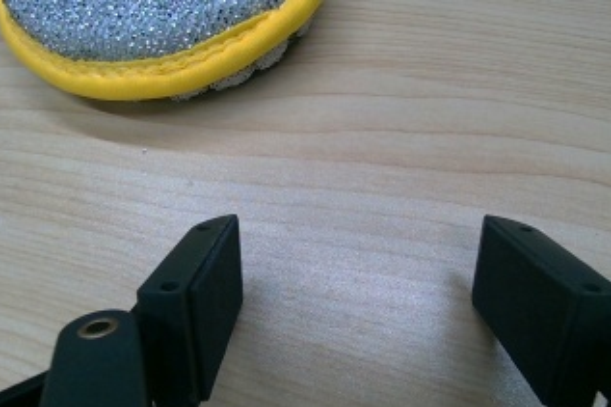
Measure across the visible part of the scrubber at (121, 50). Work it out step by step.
Physical span ≈ 8.6 cm
Edges: (12, 50), (284, 50)
Span in pixels = 284 - 12 = 272 px
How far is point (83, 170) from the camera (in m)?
0.128
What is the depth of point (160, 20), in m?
0.118
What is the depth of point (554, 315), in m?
0.068
